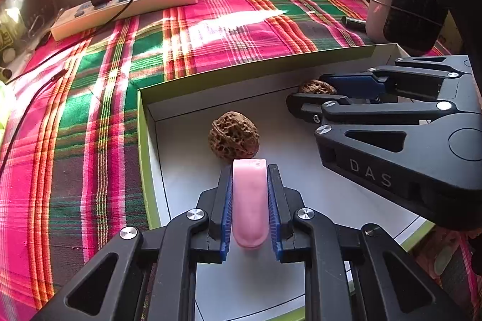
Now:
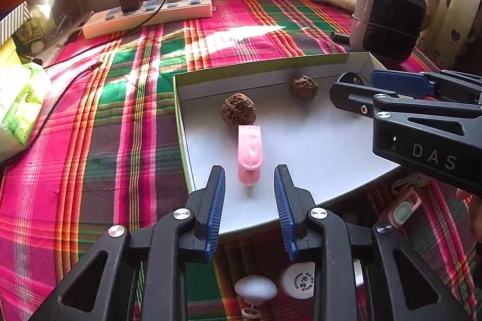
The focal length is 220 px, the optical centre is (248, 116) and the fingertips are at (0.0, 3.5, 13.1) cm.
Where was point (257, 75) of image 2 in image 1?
[256, 80]
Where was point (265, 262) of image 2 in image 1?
out of view
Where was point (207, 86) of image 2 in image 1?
[187, 100]
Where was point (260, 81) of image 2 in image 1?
[261, 87]
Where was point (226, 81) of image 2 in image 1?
[213, 90]
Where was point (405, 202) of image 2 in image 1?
[445, 248]
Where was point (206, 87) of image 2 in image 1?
[186, 101]
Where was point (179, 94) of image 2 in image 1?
[149, 113]
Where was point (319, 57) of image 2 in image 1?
[335, 52]
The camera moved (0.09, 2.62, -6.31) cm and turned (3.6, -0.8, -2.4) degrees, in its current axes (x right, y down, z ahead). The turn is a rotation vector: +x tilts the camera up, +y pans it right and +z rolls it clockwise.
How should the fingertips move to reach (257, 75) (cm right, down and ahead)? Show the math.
In image 1: (256, 80)
Lens distortion: small
With the camera's turn undone = (256, 80) rotated by (-3.6, 0.8, 2.4) degrees = (260, 94)
Shift in y = 94 - 75 = 19 px
Pixels from centre = 94 - 116 = -22 px
Depth = (focal length × move down - pixels from centre × move ahead) / shift = (220 × 2.62 - (-22) × (-6.31)) / 19 = (576.4 - 138.82) / 19 = 437.58 / 19 = 23.0 cm
Right of the camera = (x - centre x) × depth / focal length = (257 - 248) × 23.0 / 220 = 0.9 cm
Down from the camera = (y - centre y) × depth / focal length = (75 - 116) × 23.0 / 220 = -4.3 cm
From the fingertips = (right, down, depth) - fingertips = (0.9, -4.3, 23.0) - (0.0, 3.5, 13.1) = (0.9, -7.8, 9.9) cm
Between the fingers? no
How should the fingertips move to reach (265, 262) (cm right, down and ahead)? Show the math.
In image 1: out of view, so can't triangulate
Estimated depth ≈ 12.8 cm
Right of the camera ≈ 1.2 cm
Down from the camera ≈ 10.2 cm
From the fingertips = (right, down, depth) - fingertips = (1.2, 10.2, 12.8) - (0.0, 3.5, 13.1) = (1.2, 6.7, -0.3) cm
Between the fingers? no
